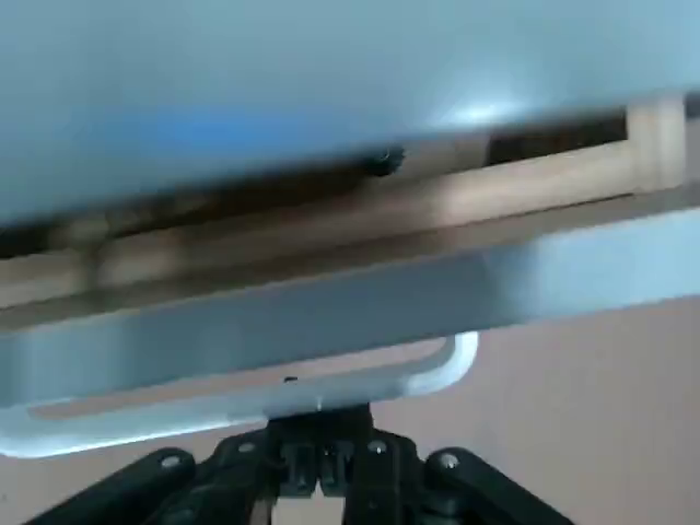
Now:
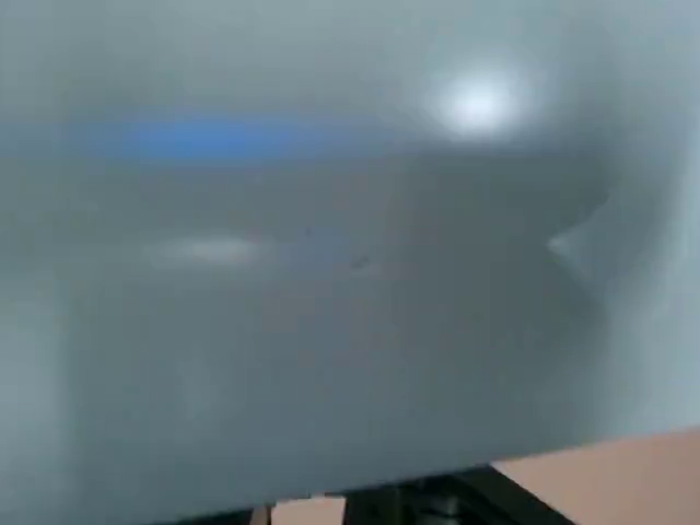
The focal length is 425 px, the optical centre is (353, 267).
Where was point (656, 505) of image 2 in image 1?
[653, 482]
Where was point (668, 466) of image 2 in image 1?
[666, 442]
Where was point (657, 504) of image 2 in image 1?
[654, 481]
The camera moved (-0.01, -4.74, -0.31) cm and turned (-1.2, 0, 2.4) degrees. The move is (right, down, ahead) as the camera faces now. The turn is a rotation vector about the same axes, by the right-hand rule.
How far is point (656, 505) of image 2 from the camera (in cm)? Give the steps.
Match in image 1: (653, 482)
Lens distortion: small
Corrected for the turn = (653, 482) rotated by (1.2, 0, -2.4) degrees = (658, 458)
Parallax in y = 458 - 505 = -47 px
Pixels from centre = 458 - 267 = 191 px
Depth = (focal length · move down - pixels from centre · move ahead) / parallax = (425 · (-4.74) - 191 · (-0.31)) / (-47) = (-2014.5 - (-59.21)) / (-47) = -1955.29 / (-47) = 41.6 cm
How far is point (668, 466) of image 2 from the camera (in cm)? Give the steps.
Match in image 1: (666, 442)
Lens distortion: small
Corrected for the turn = (666, 442) rotated by (1.2, 0, -2.4) degrees = (670, 419)
Parallax in y = 419 - 466 = -47 px
Pixels from centre = 419 - 267 = 152 px
Depth = (focal length · move down - pixels from centre · move ahead) / parallax = (425 · (-4.74) - 152 · (-0.31)) / (-47) = (-2014.5 - (-47.12)) / (-47) = -1967.38 / (-47) = 41.9 cm
